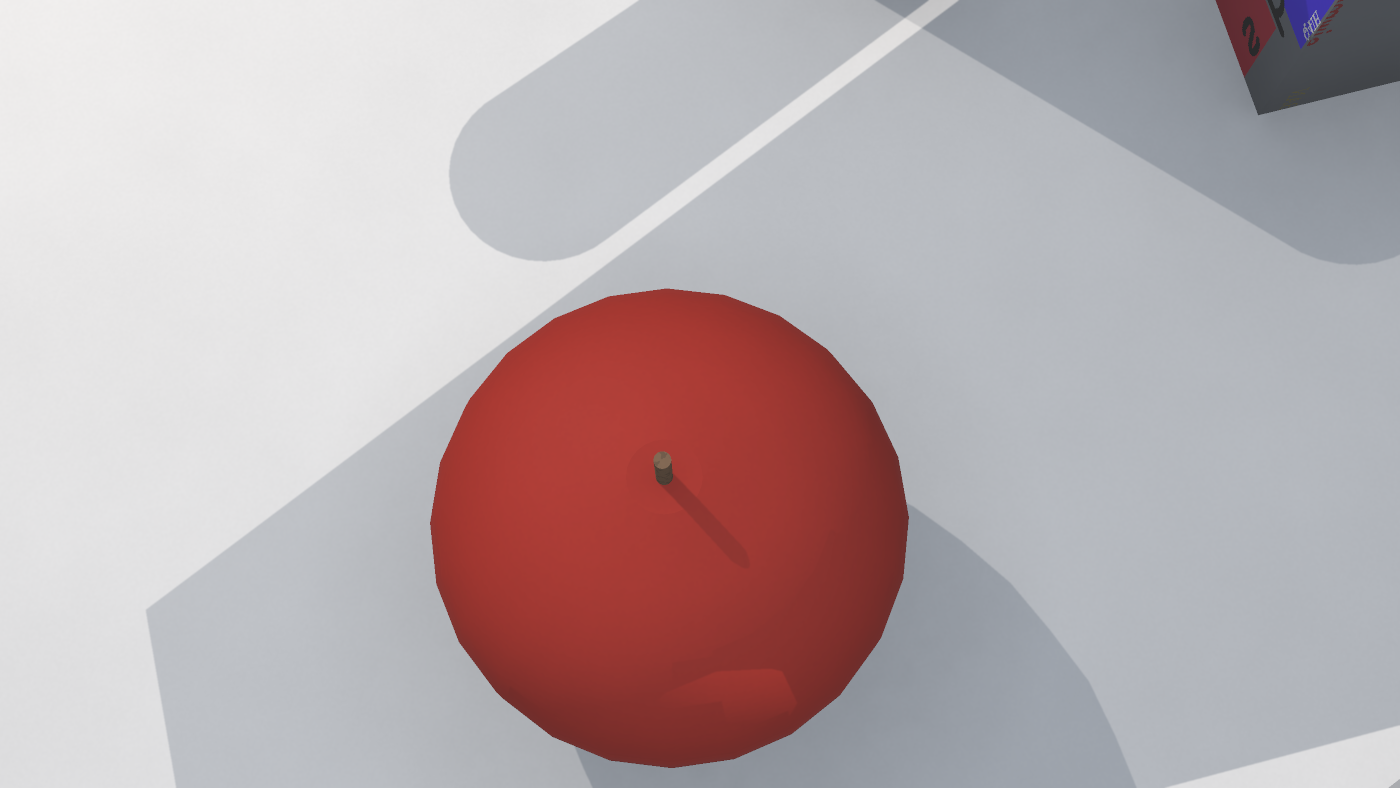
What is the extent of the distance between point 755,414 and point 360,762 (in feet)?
0.35

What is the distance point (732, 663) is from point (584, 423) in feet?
0.14

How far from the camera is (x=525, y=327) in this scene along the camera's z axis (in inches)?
13.37

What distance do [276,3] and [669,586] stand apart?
0.17m

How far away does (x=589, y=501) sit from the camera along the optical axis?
25.9cm

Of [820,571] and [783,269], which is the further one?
[783,269]

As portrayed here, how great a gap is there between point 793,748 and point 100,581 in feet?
0.43

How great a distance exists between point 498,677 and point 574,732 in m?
0.01

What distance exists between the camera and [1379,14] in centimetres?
31.5

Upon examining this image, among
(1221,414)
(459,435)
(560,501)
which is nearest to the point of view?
(560,501)

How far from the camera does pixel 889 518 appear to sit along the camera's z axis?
0.28m

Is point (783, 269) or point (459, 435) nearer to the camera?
point (459, 435)

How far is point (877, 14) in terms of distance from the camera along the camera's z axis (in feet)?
1.17

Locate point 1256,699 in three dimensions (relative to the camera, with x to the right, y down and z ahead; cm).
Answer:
(10.0, 5.5, 32.0)

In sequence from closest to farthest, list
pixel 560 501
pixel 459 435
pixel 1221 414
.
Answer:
1. pixel 560 501
2. pixel 459 435
3. pixel 1221 414

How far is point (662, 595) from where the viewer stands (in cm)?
25.6

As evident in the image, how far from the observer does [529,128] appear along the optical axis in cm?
35.1

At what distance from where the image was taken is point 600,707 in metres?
0.27

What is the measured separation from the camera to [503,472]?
0.27 meters

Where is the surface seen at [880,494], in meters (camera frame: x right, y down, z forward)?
(0.028, 0.015, 0.273)

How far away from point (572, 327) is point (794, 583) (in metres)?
0.05

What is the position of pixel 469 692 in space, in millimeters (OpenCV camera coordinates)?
(-41, 54, 321)
